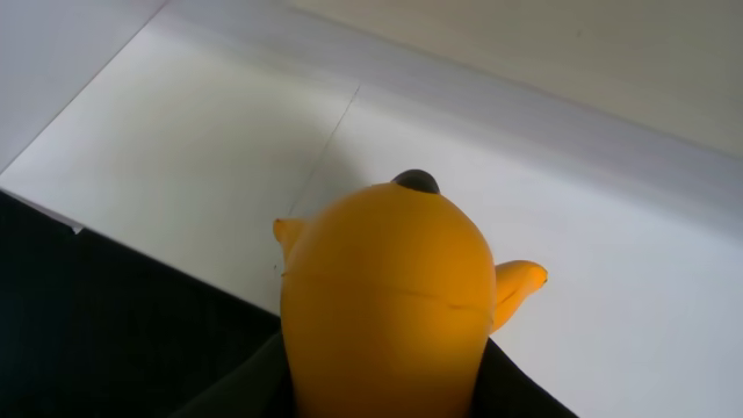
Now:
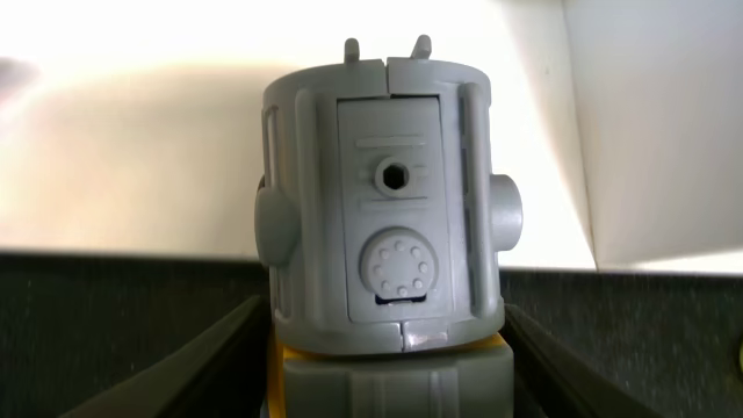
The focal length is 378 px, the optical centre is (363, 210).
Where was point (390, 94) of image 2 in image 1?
moved
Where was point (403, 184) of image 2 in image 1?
moved
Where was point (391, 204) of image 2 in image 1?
out of view
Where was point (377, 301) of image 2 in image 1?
out of view
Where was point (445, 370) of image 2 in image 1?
moved
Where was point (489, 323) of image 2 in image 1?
moved
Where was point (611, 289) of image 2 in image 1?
out of view
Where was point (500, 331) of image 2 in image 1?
on the gripper
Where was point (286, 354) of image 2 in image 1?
on the gripper
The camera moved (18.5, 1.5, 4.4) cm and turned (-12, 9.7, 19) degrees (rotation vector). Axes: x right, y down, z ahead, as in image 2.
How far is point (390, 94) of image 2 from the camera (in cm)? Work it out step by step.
Match in image 1: it moved, so can't triangulate
Estimated depth ≈ 6.4 cm
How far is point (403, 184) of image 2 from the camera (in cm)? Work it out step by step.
Match in image 1: it moved, so can't triangulate
Estimated depth ≈ 6.3 cm
